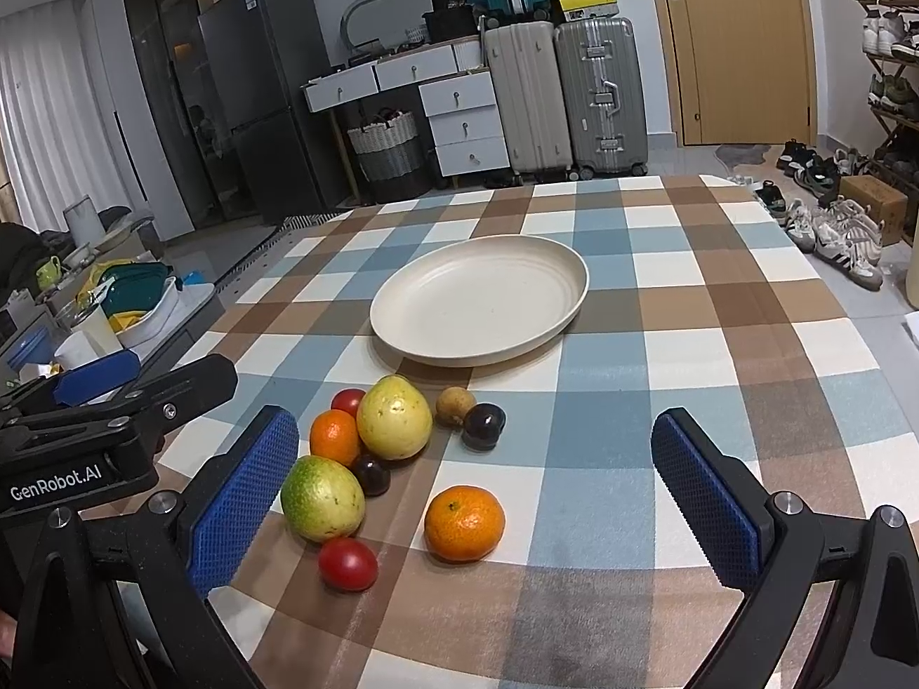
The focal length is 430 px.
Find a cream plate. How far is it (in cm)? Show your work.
Position in the image: (475, 302)
Edge pixels: (374, 332), (588, 271)
Size in pixels = sqrt((588 - 374)^2 + (332 - 271)^2) = 223 px
Physical size ≈ 19.5 cm
Distance from the camera = focal length * physical size / size in pixels = 430 * 19.5 / 223 = 37.6 cm
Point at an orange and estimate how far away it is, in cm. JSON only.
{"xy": [463, 523], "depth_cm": 18.8}
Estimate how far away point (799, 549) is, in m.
0.05
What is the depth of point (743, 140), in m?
2.05
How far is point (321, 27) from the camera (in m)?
2.17
